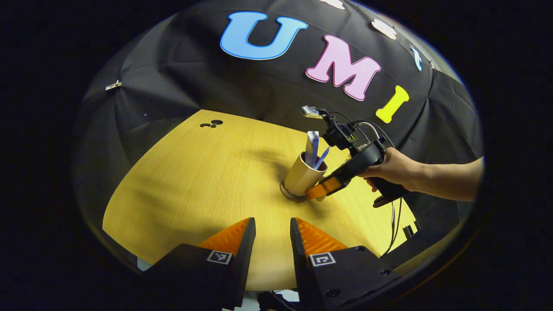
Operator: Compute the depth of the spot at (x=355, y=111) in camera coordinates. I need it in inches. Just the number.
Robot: 24.5
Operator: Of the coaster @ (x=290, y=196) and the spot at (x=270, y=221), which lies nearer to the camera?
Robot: spot at (x=270, y=221)
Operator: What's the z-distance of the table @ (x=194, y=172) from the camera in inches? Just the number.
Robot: 11.5
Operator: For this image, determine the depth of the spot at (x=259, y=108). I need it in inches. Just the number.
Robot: 25.0
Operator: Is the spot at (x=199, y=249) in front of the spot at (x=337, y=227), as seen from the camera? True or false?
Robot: True.
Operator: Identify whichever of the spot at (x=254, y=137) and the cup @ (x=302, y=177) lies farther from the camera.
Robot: spot at (x=254, y=137)
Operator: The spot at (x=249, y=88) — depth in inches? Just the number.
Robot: 21.3
